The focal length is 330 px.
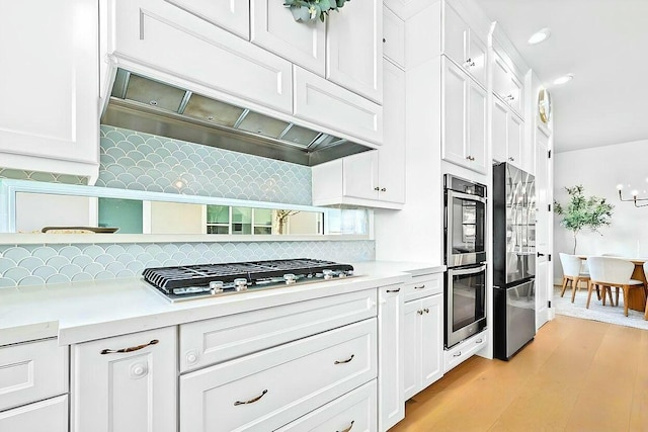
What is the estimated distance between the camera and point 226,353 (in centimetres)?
112

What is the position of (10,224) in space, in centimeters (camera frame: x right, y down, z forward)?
(-120, 3, 125)

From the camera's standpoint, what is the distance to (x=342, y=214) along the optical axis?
2.53m

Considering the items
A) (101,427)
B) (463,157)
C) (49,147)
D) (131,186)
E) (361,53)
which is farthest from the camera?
(463,157)

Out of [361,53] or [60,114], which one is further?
[361,53]

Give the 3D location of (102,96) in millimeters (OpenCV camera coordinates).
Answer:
(-805, -435, 1183)

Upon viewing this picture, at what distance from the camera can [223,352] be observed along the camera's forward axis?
1.12 meters

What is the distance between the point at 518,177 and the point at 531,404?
6.58ft

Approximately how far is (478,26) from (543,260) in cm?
296

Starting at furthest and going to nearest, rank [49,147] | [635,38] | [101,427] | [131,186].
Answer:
[635,38]
[131,186]
[49,147]
[101,427]

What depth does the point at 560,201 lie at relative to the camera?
738 cm

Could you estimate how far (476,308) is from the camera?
2729 millimetres

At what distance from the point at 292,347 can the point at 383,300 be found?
0.62 meters

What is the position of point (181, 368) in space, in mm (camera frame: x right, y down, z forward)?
(-445, 478, 1018)

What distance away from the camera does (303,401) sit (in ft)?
4.49

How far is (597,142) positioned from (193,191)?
8207 mm

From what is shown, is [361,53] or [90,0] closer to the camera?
[90,0]

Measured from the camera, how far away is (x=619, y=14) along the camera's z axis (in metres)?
2.88

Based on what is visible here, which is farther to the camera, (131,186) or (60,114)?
(131,186)

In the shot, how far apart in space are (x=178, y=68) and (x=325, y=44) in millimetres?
810

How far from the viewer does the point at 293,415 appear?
1.33 meters

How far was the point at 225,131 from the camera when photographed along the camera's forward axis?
1.77m

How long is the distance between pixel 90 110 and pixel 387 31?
2.07 metres
